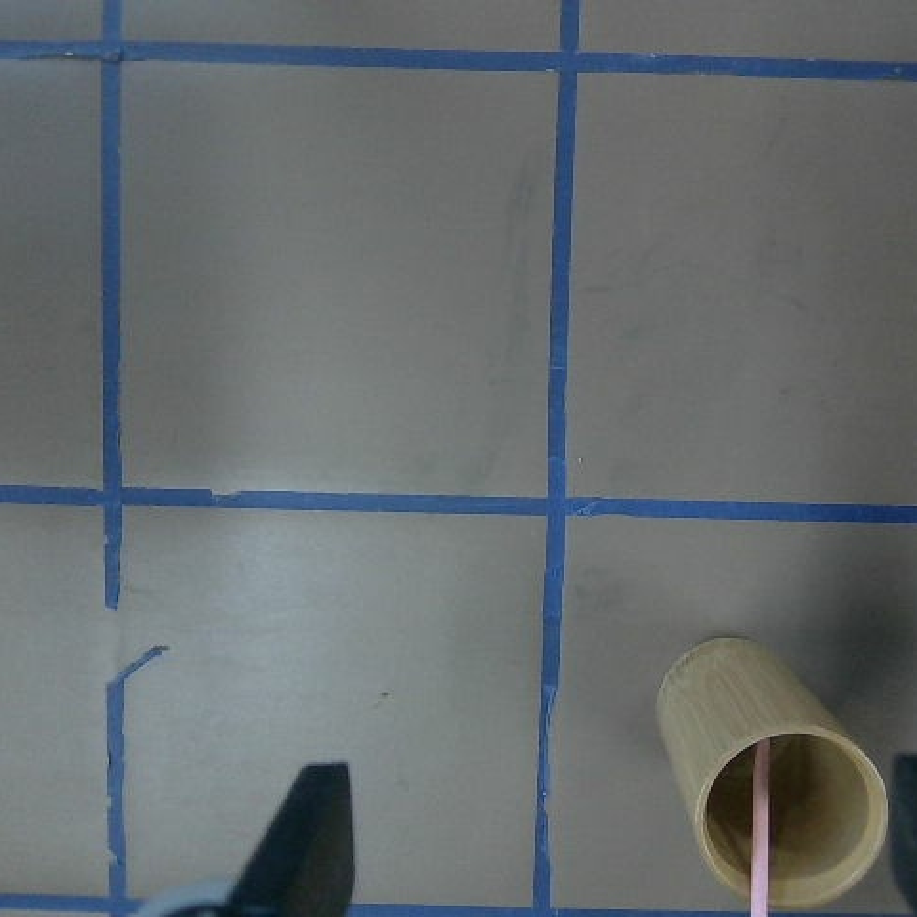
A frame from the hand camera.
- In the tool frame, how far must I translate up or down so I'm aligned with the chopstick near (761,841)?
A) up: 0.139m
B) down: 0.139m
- B
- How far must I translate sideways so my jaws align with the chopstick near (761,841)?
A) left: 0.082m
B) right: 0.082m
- B
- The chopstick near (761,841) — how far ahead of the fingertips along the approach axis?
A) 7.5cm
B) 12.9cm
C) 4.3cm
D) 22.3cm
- D
